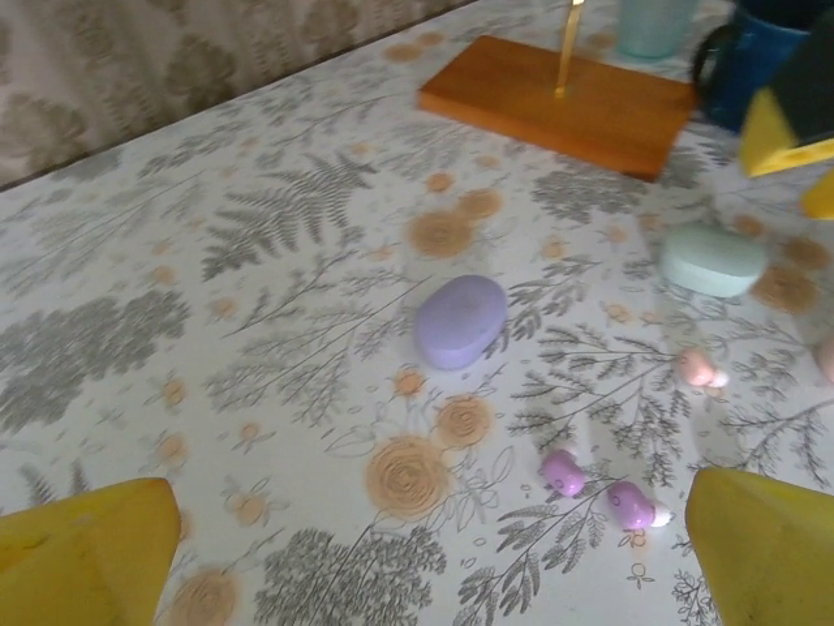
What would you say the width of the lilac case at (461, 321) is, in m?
Maybe 0.06 m.

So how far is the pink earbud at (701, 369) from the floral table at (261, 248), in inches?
approx 11 in

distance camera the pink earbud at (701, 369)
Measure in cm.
I'd say 27 cm.

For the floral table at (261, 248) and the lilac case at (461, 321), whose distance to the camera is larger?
The floral table, by depth.

